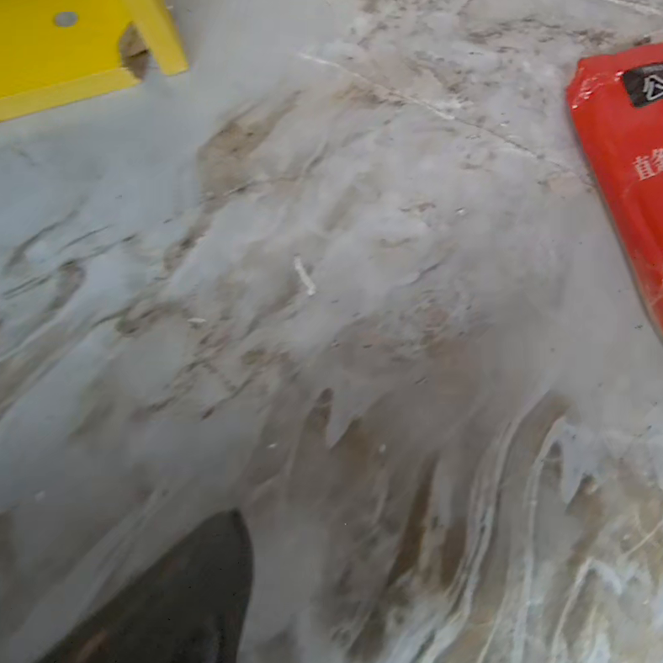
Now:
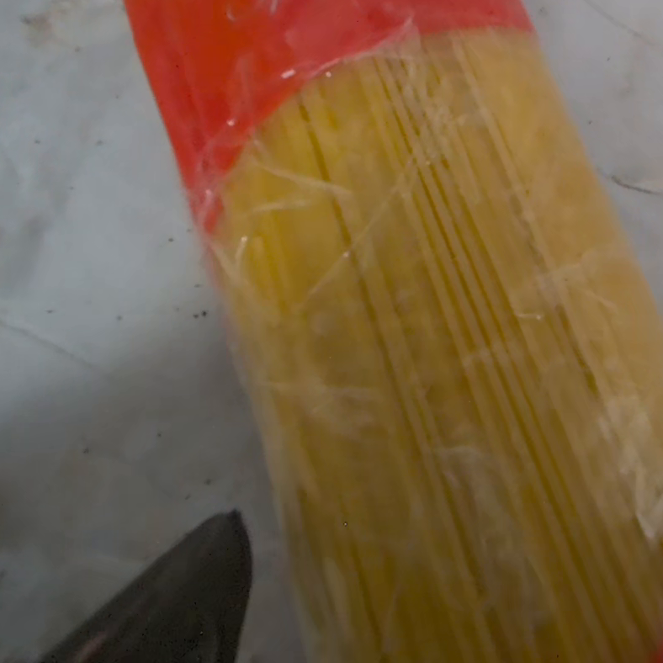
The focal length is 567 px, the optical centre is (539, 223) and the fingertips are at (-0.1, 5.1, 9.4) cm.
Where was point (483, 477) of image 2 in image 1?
out of view
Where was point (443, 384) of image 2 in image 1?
out of view
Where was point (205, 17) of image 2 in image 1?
[662, 192]
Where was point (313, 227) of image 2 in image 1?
out of view
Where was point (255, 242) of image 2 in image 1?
out of view
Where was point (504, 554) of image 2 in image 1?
out of view
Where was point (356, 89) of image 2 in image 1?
out of view
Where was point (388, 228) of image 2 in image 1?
out of view
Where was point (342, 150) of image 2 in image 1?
out of view
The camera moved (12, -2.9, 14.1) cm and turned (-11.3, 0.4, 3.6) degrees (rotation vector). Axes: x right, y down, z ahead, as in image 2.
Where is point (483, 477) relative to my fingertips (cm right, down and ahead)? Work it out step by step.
In image 1: out of view, so can't triangulate
Depth ≈ 9.3 cm
Right of the camera ≈ -0.9 cm
Down from the camera ≈ 3.9 cm
Offset = (right, down, depth) - fingertips = (-0.9, 3.9, 9.3) - (-0.1, 5.1, 9.4) = (-0.8, -1.2, -0.1) cm
Is that point where the fingertips would close? maybe
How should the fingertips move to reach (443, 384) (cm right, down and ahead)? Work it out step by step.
In image 1: out of view, so can't triangulate
Depth ≈ 9.7 cm
Right of the camera = (x - centre x) * depth / focal length = (443 - 539) * 9.7 / 567 = -1.6 cm
Down from the camera = (y - centre y) * depth / focal length = (384 - 223) * 9.7 / 567 = 2.8 cm
Offset = (right, down, depth) - fingertips = (-1.6, 2.8, 9.7) - (-0.1, 5.1, 9.4) = (-1.5, -2.3, 0.3) cm
Is that point where the fingertips would close? no
